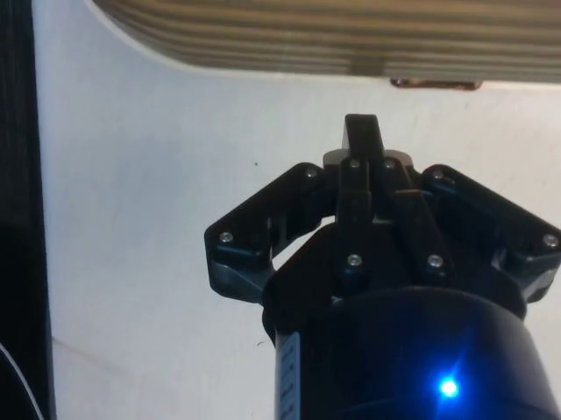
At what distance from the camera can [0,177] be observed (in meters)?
1.311

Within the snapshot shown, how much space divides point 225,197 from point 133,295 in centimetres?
15.6

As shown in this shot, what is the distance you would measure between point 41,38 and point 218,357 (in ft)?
1.181

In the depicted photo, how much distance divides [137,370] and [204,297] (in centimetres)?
14.0

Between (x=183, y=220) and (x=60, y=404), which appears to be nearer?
(x=183, y=220)

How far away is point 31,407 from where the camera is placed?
65.6 centimetres

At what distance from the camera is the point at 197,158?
460 millimetres

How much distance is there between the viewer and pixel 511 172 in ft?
1.481

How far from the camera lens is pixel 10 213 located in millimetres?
1368

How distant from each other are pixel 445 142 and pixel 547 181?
9.6cm

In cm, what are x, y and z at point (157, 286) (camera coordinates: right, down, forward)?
(-12.6, 6.8, 53.9)

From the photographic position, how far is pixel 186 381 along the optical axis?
614 mm

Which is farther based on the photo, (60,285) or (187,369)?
(187,369)

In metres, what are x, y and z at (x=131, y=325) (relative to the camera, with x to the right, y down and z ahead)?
(-0.160, 0.113, 0.569)

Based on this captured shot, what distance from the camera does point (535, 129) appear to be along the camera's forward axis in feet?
1.412

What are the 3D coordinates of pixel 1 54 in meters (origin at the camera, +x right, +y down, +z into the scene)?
(-0.601, -0.353, 1.149)

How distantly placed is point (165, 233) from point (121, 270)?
0.068 metres

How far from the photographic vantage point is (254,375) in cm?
60.3

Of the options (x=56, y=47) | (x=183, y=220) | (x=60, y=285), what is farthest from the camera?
(x=60, y=285)

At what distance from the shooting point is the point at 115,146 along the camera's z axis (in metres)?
0.459

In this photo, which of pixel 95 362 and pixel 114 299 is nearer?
pixel 114 299

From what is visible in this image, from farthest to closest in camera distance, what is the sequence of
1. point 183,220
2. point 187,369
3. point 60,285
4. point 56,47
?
point 187,369 → point 60,285 → point 183,220 → point 56,47
